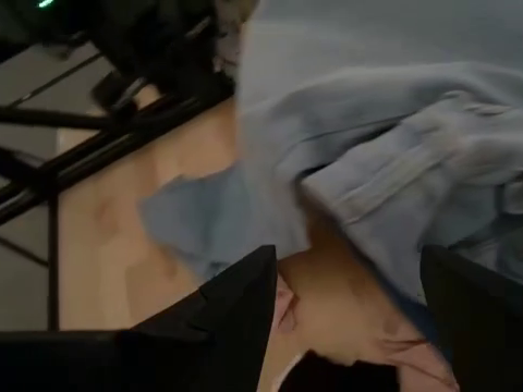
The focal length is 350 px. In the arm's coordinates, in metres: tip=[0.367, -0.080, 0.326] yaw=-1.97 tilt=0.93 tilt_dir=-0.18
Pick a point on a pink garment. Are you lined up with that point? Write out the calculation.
Pink garment: pixel (425, 375)
Where the gripper would land if lowered straight down: (406, 363)
Error right in the image ~ 0.018 m
Error up in the image ~ -0.011 m
Image right, in the arm's axes = (cos(yaw), sin(yaw)) = (cos(-1.97), sin(-1.97)) = (-0.389, -0.921)
Image up, in the arm's axes = (-sin(yaw), cos(yaw)) = (0.921, -0.389)
Move = error right * image right + error up * image up = 0.018 * (-0.389, -0.921) + (-0.011) * (0.921, -0.389) = (-0.017, -0.012) m
Goal = tip + move = (0.367, -0.080) + (-0.017, -0.012) = (0.350, -0.092) m
Length of the move = sqrt((-0.017)**2 + (-0.012)**2) = 0.021 m
Lined up (within 0.02 m)? 0.021 >= 0.02, so no
